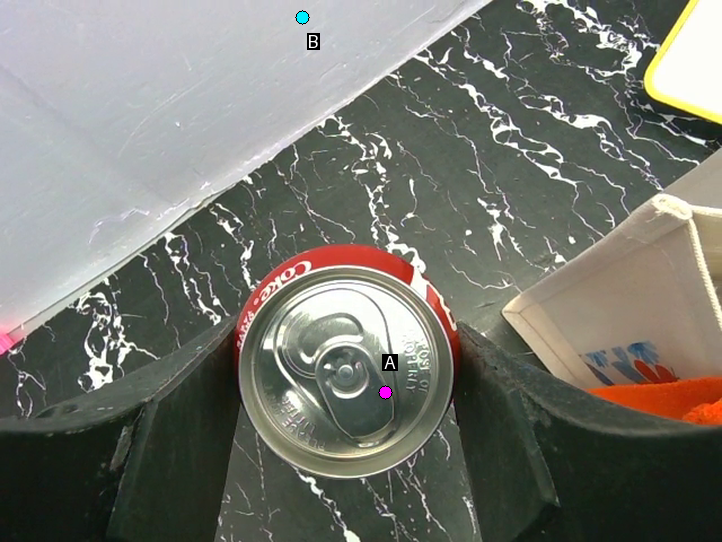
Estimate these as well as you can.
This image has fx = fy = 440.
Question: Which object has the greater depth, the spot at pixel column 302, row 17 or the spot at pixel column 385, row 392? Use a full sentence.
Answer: As for the spot at pixel column 302, row 17 and the spot at pixel column 385, row 392, the farther away is the spot at pixel column 302, row 17.

